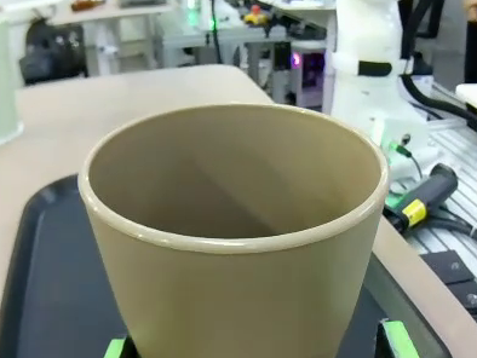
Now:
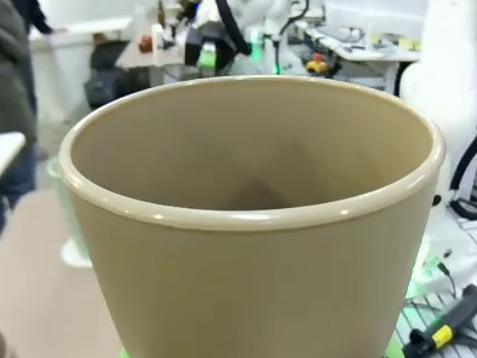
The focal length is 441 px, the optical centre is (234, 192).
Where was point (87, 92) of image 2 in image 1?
[22, 68]
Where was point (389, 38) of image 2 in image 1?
out of view
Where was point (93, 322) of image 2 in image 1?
out of view
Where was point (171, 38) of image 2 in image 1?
out of view
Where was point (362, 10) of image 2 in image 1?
out of view
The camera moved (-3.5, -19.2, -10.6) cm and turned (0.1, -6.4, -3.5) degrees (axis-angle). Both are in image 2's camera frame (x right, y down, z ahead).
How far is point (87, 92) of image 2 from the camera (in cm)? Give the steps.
Same point in image 1: (22, 68)
Lens distortion: too large to triangulate
Estimated depth ≈ 269.9 cm
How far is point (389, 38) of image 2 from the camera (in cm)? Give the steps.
Same point in image 1: out of view, so can't triangulate
Estimated depth ≈ 200.6 cm
